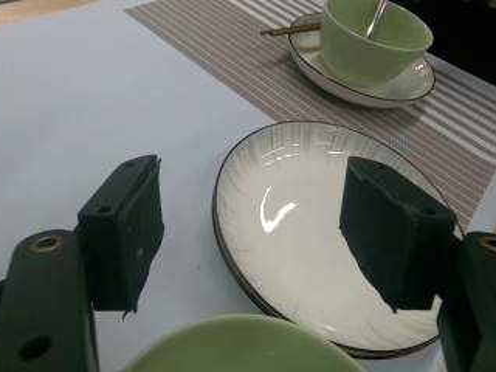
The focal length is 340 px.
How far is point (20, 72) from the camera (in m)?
0.322
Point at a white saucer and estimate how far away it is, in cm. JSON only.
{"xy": [409, 86], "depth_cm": 39.3}
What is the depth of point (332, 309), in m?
0.217
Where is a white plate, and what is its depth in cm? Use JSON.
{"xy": [289, 259], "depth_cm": 23.6}
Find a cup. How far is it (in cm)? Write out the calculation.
Location: (365, 61)
Edges: (321, 43), (430, 43)
Size in pixels = 430 - 321 = 109 px
Actual size: about 11.4 cm
Depth = focal length * actual size / size in pixels = 340 * 11.4 / 109 = 35.6 cm
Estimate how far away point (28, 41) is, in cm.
35.2
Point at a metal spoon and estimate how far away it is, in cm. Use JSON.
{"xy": [374, 22], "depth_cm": 40.3}
